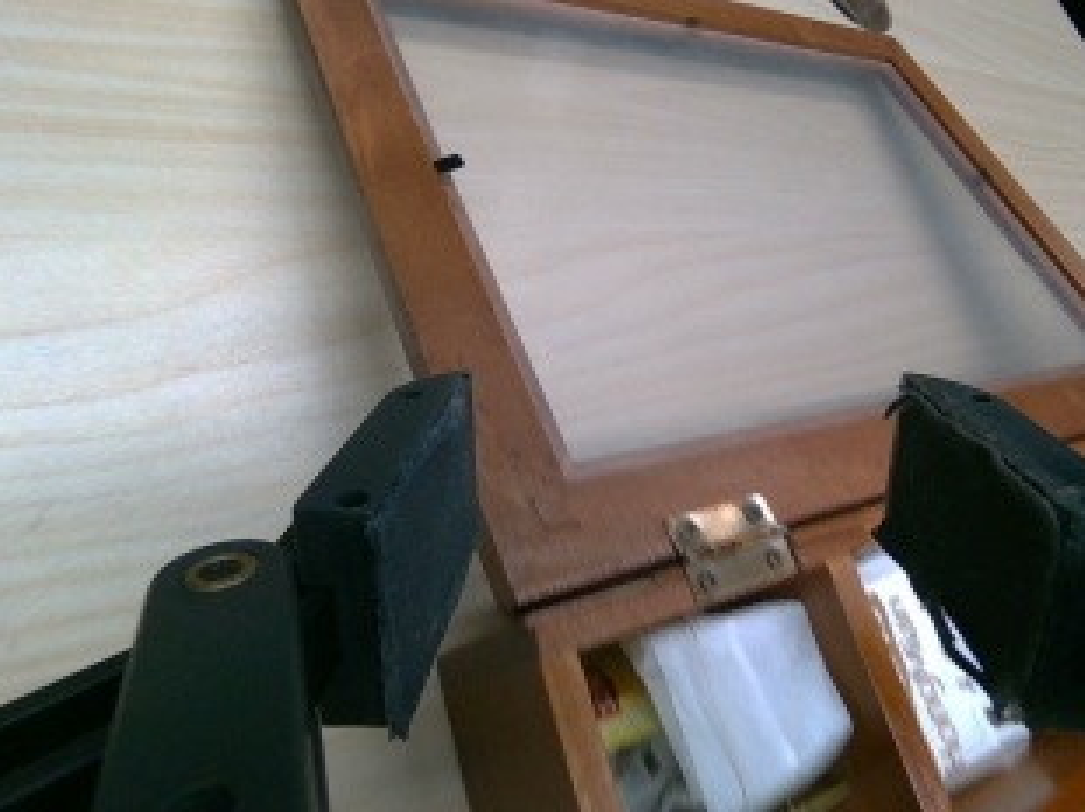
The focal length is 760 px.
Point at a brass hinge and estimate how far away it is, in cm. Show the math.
Location: (729, 537)
Edge pixels: (718, 505), (747, 591)
Span in pixels = sqrt((747 - 718)**2 + (591 - 505)**2) = 91 px
Physical span ~ 1.6 cm
Depth = focal length * physical span / span in pixels = 760 * 1.6 / 91 = 13.4 cm
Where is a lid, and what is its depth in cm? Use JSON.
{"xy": [708, 225], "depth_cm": 24.8}
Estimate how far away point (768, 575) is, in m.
0.138
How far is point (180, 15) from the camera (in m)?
0.186
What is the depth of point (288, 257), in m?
0.173
